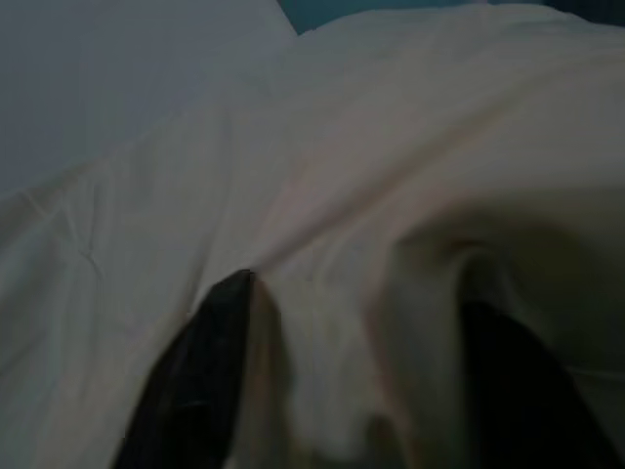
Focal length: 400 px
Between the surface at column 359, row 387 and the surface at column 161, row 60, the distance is 30.3 cm.
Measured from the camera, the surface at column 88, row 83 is 30.4 cm away.
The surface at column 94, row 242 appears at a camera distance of 14.9 cm.
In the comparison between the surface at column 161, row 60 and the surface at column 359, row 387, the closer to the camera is the surface at column 359, row 387.
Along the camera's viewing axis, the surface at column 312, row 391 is 9.0 cm out.
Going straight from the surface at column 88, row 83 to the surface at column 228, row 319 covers 30.0 cm.
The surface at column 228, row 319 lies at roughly 8.5 cm from the camera.
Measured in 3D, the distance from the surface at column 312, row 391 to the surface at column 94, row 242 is 10.7 cm.
